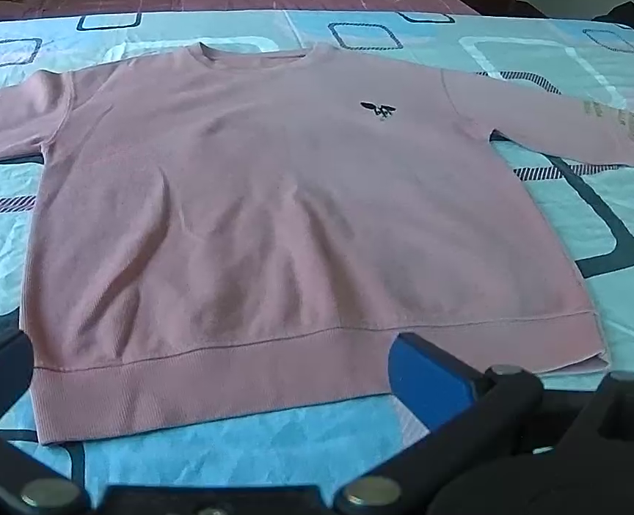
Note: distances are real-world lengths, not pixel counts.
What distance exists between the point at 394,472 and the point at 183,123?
1.850ft

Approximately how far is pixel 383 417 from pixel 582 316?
0.204 metres

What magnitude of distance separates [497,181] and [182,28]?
1.757 feet

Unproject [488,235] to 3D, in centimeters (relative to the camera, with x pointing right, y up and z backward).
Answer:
(16.2, 1.8, -49.8)

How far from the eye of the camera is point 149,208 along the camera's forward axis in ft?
1.542

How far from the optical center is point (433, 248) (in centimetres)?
48.0

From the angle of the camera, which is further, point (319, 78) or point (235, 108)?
point (319, 78)

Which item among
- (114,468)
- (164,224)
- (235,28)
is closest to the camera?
(114,468)

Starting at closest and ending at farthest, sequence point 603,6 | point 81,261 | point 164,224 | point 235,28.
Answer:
point 81,261, point 164,224, point 235,28, point 603,6

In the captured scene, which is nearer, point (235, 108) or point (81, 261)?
point (81, 261)

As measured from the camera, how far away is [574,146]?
2.120 ft

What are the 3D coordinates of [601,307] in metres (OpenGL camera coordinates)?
(0.262, -0.050, -0.450)

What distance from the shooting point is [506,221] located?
0.518m

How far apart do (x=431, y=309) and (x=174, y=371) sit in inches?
7.94

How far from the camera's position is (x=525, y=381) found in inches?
3.98

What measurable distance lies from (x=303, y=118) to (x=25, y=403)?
42.9cm

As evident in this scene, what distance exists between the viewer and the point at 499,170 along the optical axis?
1.905 feet

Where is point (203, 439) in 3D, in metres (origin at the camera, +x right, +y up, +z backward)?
(-0.068, -0.116, -0.326)

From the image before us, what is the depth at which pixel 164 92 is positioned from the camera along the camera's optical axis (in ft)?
2.056

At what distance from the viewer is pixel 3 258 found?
1.331 ft

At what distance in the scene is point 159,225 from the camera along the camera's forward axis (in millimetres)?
455

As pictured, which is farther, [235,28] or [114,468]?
[235,28]

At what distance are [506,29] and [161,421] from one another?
92.0 centimetres
